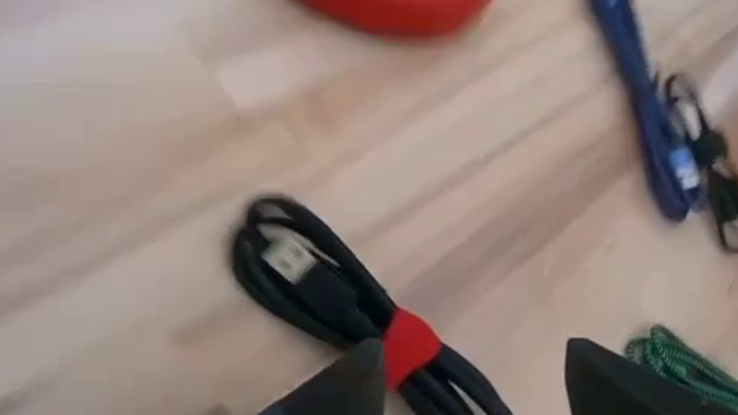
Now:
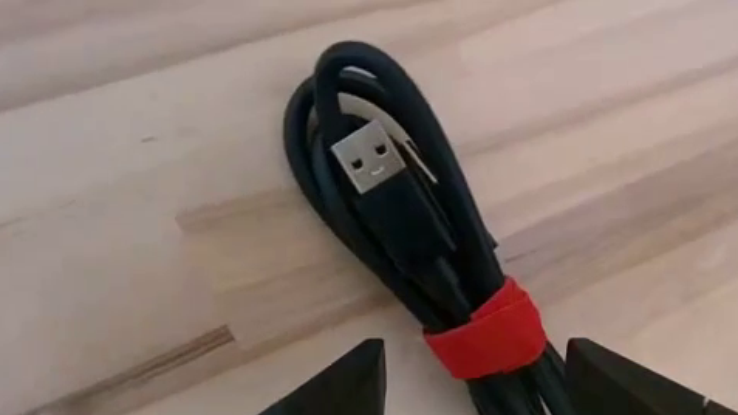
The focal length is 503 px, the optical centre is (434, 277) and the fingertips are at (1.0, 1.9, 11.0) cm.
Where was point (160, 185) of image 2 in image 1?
[151, 318]
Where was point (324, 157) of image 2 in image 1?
[258, 266]
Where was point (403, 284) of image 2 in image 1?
[333, 333]
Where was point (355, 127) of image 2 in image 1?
[276, 244]
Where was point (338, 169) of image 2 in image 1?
[271, 271]
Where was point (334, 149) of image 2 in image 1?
[266, 259]
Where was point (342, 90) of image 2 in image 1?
[264, 224]
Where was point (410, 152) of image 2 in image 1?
[317, 252]
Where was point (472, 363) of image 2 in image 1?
[395, 369]
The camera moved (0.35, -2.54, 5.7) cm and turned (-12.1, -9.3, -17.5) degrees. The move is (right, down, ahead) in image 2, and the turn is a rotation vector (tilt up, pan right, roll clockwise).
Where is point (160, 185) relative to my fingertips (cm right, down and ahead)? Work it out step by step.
Match in image 1: (151, 318)
Lens distortion: small
Without the rotation = (151, 318) rotated by (12.1, 9.3, 17.5) degrees = (261, 143)
Shift in x = 261 - 160 = 101 px
Pixels from centre = 261 - 434 = -173 px
Depth = (focal length · move right - pixels from centre · move ahead) / shift = (503 · 0.35 - (-173) · 5.7) / 101 = (176.05 - (-986.1)) / 101 = 1162.15 / 101 = 11.5 cm
Right of the camera = (x - centre x) · depth / focal length = (160 - 434) · 11.5 / 503 = -6.3 cm
Down from the camera = (y - centre y) · depth / focal length = (185 - 277) · 11.5 / 503 = -2.1 cm
From the fingertips = (right, down, depth) - fingertips = (-6.3, -2.1, 11.5) - (1.0, 1.9, 11.0) = (-7.3, -4.0, 0.5) cm
Between the fingers? no
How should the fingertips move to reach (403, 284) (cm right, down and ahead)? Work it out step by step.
Match in image 1: (333, 333)
Lens distortion: small
Without the rotation = (333, 333) rotated by (12.1, 9.3, 17.5) degrees = (419, 208)
Shift in y = 208 - 284 = -76 px
Pixels from centre = 208 - 277 = -69 px
Depth = (focal length · move down - pixels from centre · move ahead) / shift = (503 · (-2.54) - (-69) · 5.7) / (-76) = (-1277.62 - (-393.3)) / (-76) = -884.32 / (-76) = 11.6 cm
Right of the camera = (x - centre x) · depth / focal length = (403 - 434) · 11.6 / 503 = -0.7 cm
Down from the camera = (y - centre y) · depth / focal length = (284 - 277) · 11.6 / 503 = 0.2 cm
From the fingertips = (right, down, depth) - fingertips = (-0.7, 0.2, 11.6) - (1.0, 1.9, 11.0) = (-1.7, -1.7, 0.6) cm
Between the fingers? maybe
